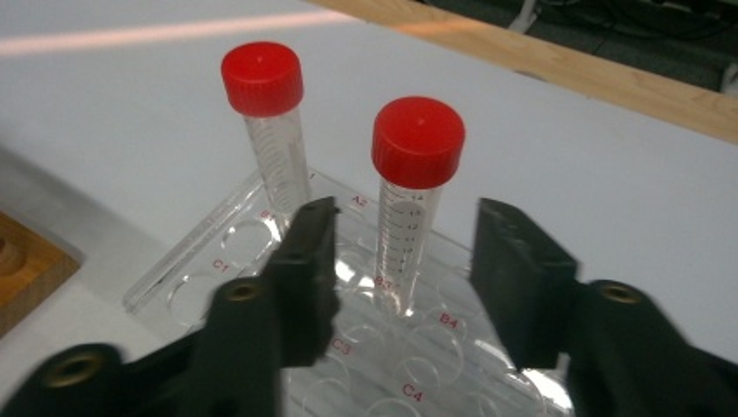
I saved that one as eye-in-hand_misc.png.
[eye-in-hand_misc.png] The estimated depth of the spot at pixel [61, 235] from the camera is 21.1 cm.
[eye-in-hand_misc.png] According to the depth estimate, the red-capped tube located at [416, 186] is 8.7 cm from the camera.
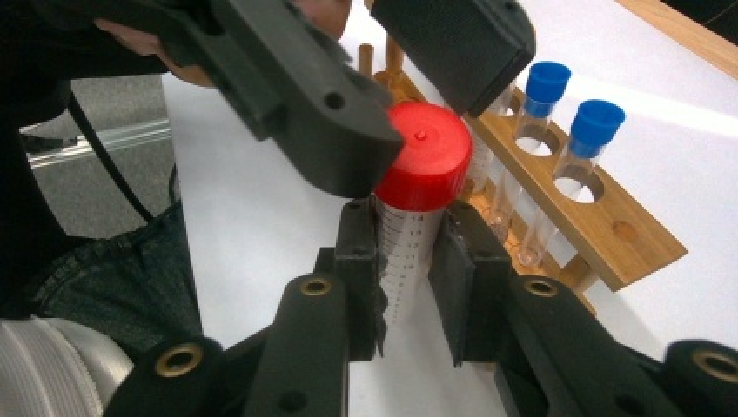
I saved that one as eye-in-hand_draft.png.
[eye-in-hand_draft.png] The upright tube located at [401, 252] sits 8.3 cm from the camera.
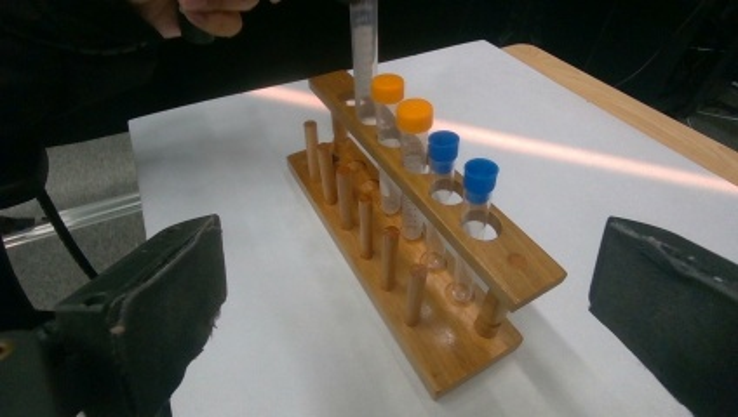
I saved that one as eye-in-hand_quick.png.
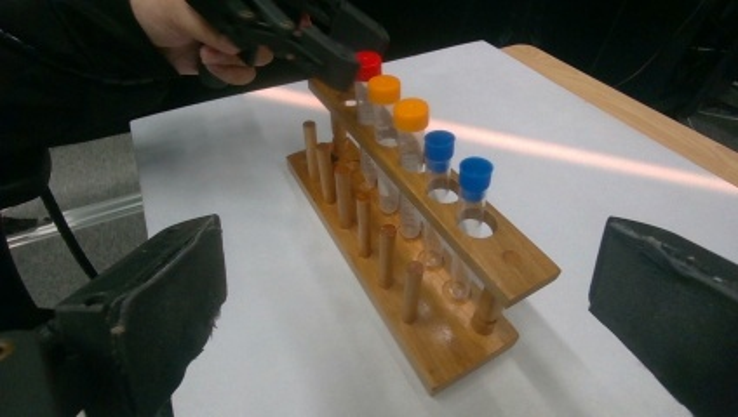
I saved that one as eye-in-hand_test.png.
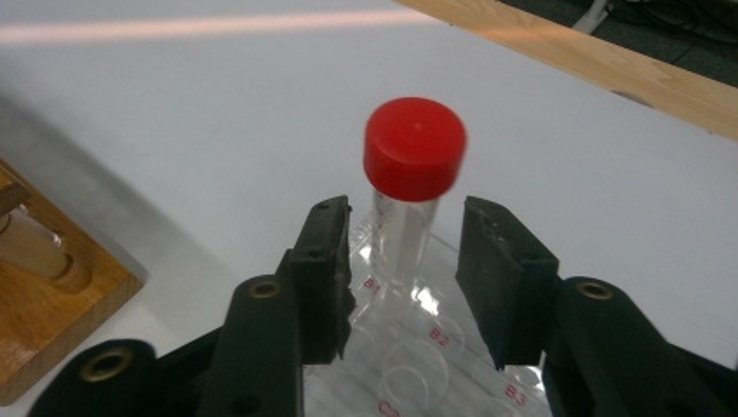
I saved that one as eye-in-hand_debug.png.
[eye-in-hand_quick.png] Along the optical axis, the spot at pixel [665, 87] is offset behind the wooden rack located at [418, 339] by 115.5 cm.
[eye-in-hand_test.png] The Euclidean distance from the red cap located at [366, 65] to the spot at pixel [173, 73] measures 17.3 cm.
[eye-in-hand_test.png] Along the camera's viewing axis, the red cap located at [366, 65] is 23.9 cm out.
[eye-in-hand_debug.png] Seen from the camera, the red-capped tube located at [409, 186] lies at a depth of 7.5 cm.
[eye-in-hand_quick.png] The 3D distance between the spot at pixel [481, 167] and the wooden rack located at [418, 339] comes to 11.5 cm.
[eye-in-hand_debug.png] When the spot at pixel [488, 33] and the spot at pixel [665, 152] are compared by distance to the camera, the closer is the spot at pixel [665, 152].
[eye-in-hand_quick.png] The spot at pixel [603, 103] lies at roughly 49.3 cm from the camera.
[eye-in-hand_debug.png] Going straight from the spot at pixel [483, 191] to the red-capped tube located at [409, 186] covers 15.9 cm.
